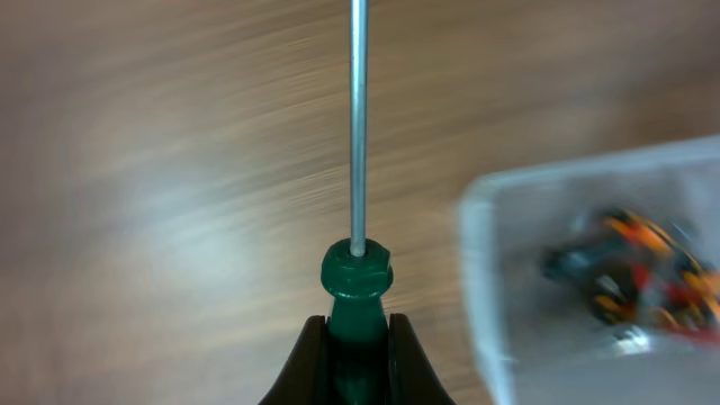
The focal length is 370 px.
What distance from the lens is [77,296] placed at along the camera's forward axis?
334 millimetres

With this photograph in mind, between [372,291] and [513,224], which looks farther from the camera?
[513,224]

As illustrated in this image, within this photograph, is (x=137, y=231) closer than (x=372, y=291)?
No

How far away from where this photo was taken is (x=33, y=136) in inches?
13.33

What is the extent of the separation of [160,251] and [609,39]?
0.46m

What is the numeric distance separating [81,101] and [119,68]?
0.157 ft

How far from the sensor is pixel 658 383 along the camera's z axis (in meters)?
0.33

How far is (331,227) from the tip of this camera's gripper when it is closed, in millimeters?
241

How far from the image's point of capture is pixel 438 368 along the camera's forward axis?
1.081ft

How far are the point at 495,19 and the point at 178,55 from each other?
0.984ft

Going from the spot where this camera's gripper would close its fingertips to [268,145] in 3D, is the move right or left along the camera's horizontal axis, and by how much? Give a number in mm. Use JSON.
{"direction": "left", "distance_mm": 84}

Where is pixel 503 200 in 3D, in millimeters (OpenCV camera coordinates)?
(130, -3, 334)

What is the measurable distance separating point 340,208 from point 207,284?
14.0 cm

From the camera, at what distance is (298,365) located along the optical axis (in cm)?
6.6

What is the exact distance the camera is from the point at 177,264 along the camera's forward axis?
1.097ft

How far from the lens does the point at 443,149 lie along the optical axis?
0.34 metres

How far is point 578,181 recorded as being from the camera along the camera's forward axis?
1.096 feet

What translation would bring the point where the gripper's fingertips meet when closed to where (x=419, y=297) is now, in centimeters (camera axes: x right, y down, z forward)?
(5.4, 5.2, 23.7)

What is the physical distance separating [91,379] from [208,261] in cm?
15.2

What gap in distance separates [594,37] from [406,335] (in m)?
0.38

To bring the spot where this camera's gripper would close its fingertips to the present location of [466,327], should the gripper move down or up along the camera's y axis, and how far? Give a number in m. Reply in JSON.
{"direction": "down", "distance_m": 0.079}

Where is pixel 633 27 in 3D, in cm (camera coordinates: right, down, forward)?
(25.7, -16.6, 34.0)

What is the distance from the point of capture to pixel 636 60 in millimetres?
339

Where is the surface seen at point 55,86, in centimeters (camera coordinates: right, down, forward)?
(-28.7, -11.1, 34.0)

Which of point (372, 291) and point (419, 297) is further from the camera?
point (419, 297)
